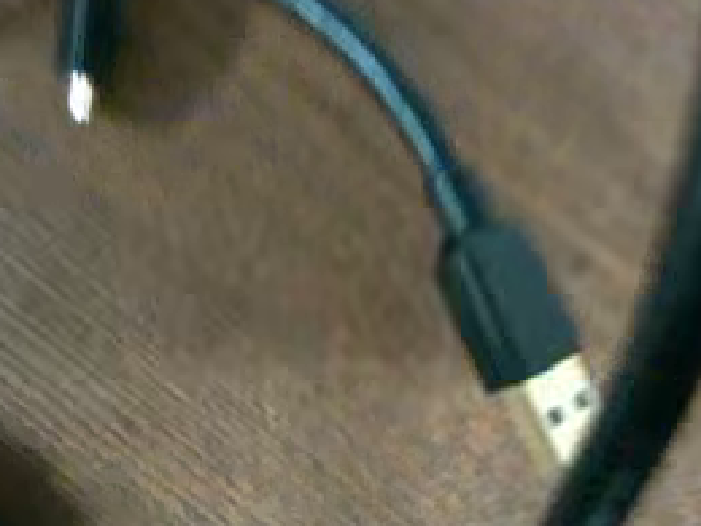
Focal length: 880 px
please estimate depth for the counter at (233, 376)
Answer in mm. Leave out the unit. 154
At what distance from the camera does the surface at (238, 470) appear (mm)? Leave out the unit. 152
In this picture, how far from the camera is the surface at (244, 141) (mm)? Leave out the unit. 161
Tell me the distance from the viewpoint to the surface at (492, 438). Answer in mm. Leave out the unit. 156
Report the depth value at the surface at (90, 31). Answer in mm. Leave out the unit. 157
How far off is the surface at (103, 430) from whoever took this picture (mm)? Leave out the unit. 151
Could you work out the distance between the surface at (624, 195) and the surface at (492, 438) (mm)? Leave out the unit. 50
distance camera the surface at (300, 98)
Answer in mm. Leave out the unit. 163
